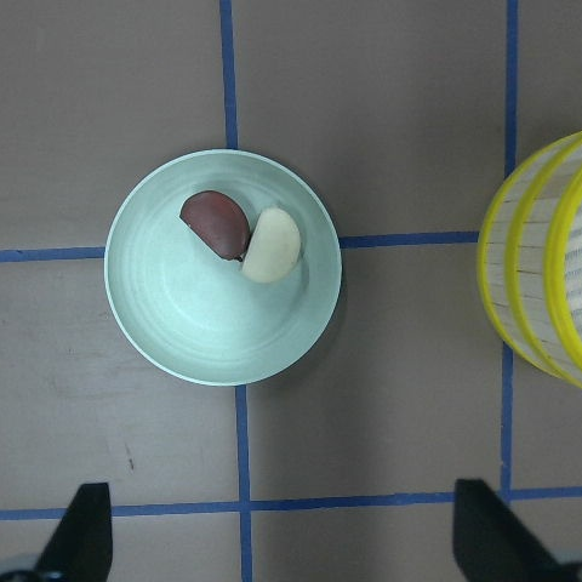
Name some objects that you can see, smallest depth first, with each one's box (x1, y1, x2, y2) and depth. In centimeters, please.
1. dark red toy food: [179, 190, 251, 261]; 45.0 cm
2. white toy food: [241, 207, 301, 284]; 45.6 cm
3. light green plate: [104, 149, 341, 386]; 49.9 cm

